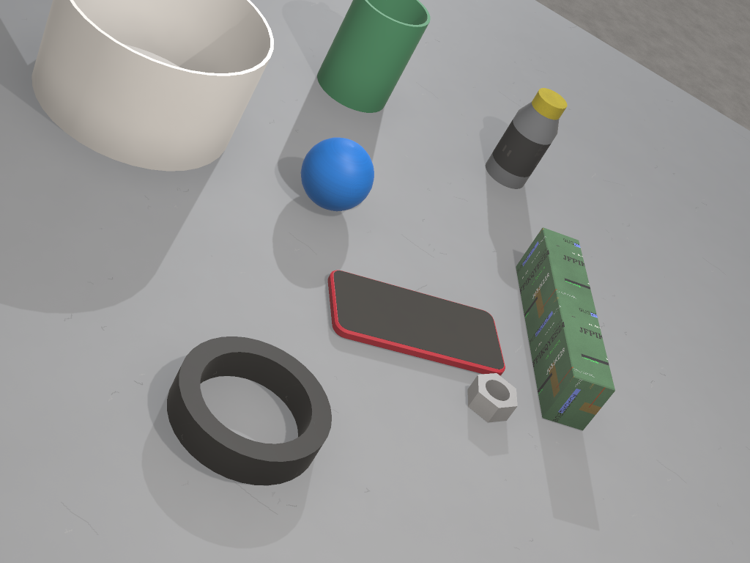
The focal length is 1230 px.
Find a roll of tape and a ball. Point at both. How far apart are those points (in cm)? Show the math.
Roll of tape: pixel (231, 446), depth ≈ 74.3 cm
Ball: pixel (337, 174), depth ≈ 96.8 cm
Gap in the image plane ≈ 19.2 cm
Depth gap = 96.8 − 74.3 = 22.5 cm
Distance = √(gap in the image plane² + depth gap²) = √(19.2² + 22.5²) = 29.6 cm
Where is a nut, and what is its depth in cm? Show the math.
Location: (492, 397)
Opposite edges: (472, 382), (511, 413)
Apparent size = √((511 − 472)² + (413 − 382)²) = 50 px
True size ≈ 3.6 cm
Depth = focal length × true size ÷ apparent size = 1230 × 3.6 ÷ 50 = 88.6 cm
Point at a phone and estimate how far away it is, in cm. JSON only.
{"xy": [414, 323], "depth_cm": 93.4}
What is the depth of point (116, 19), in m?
1.031
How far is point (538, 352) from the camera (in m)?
0.972
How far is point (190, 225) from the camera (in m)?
0.918
